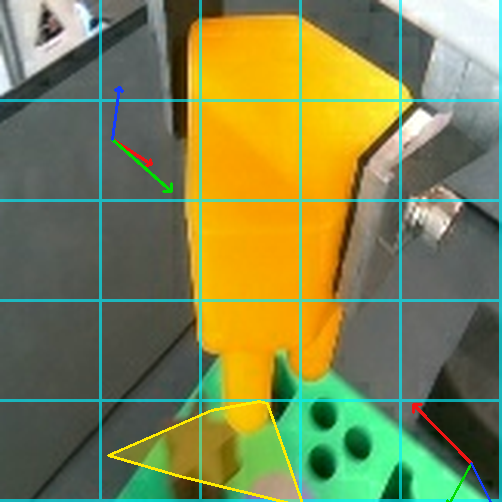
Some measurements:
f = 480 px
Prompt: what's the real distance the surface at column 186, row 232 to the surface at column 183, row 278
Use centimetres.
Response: 3.5

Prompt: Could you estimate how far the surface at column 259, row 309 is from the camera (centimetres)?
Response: 14.1

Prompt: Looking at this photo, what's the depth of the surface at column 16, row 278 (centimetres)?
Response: 38.9

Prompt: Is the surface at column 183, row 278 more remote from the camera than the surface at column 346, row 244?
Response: Yes

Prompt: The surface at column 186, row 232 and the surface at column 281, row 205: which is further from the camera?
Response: surface at column 186, row 232

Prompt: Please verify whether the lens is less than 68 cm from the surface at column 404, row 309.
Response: Yes

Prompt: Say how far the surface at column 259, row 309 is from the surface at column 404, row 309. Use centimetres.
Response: 39.8

